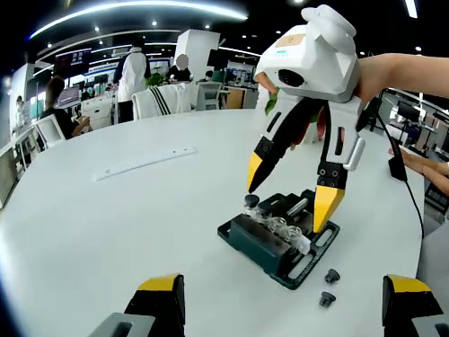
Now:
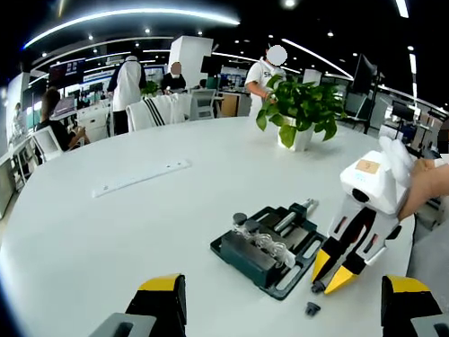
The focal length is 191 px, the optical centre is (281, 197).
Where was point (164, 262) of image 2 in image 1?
[167, 247]
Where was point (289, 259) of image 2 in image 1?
[304, 244]
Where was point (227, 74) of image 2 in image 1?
[233, 69]
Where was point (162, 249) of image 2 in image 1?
[165, 233]
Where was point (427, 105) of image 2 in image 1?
[433, 107]
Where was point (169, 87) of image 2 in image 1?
[175, 77]
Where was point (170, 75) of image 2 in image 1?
[175, 67]
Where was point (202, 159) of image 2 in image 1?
[209, 146]
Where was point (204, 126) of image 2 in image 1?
[211, 115]
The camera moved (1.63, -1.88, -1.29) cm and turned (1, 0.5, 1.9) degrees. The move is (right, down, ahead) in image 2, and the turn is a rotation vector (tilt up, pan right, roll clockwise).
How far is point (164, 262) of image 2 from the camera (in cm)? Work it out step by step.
Same point in image 1: (167, 247)
Lens distortion: too large to triangulate
Depth ≈ 22.3 cm
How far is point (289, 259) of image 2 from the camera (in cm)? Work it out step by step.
Same point in image 1: (304, 244)
Lens distortion: small
Corrected for the turn = (304, 244) rotated by (-1, -0.5, -1.9) degrees = (304, 247)
Disparity in x = 304 - 289 = 15 px
Pixels from centre = 304 - 281 = 23 px
Depth = (focal length · move right - pixels from centre · move ahead) / disparity = (191 · 1.63 - 23 · (-1.29)) / 15 = (311.33 - (-29.67)) / 15 = 341 / 15 = 22.7 cm
